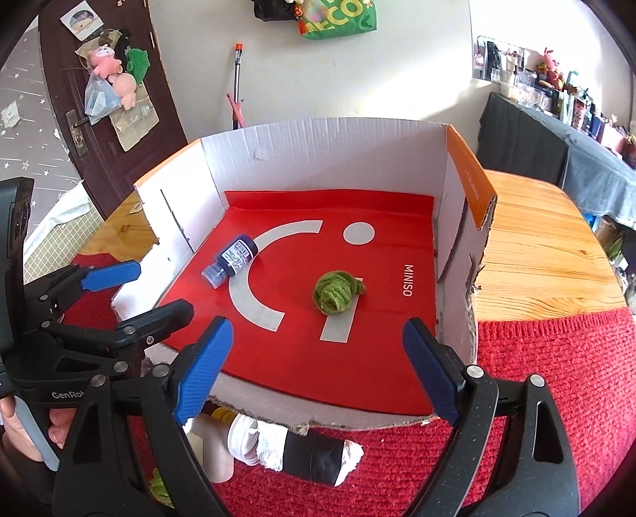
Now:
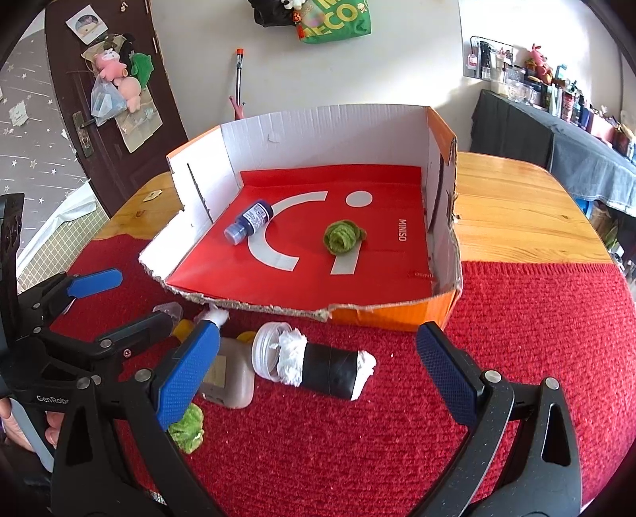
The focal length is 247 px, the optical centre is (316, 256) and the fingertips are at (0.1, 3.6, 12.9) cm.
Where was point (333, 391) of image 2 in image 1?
[315, 480]
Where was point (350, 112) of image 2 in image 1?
[351, 127]
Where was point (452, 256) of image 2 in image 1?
[467, 347]
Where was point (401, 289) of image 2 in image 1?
[401, 368]
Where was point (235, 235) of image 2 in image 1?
[212, 279]
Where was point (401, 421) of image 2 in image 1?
[384, 504]
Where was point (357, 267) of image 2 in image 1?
[352, 333]
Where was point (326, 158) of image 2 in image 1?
[323, 180]
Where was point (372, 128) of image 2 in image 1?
[378, 147]
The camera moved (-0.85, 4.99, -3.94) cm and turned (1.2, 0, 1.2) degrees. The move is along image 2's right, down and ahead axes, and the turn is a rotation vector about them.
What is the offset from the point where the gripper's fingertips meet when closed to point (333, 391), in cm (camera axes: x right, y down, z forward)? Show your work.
Same point in image 1: (315, 480)
Lens distortion: too large to triangulate
Estimated depth ≈ 13.9 cm
Right of the camera ≈ 1.1 cm
Down from the camera ≈ 8.5 cm
From the fingertips = (right, down, depth) - fingertips = (1.1, 8.5, 13.9) - (0.1, 3.6, 12.9) = (1.0, 4.9, 1.0) cm
Would closing now pinch that exact spot? no
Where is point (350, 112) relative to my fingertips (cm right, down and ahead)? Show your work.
Same point in image 1: (351, 127)
Lens distortion: too large to triangulate
Estimated depth ≈ 25.5 cm
Right of the camera ≈ 4.1 cm
Down from the camera ≈ -17.0 cm
From the fingertips = (right, down, depth) - fingertips = (4.1, -17.0, 25.5) - (0.1, 3.6, 12.9) = (4.0, -20.6, 12.6) cm
Would closing now pinch that exact spot? no
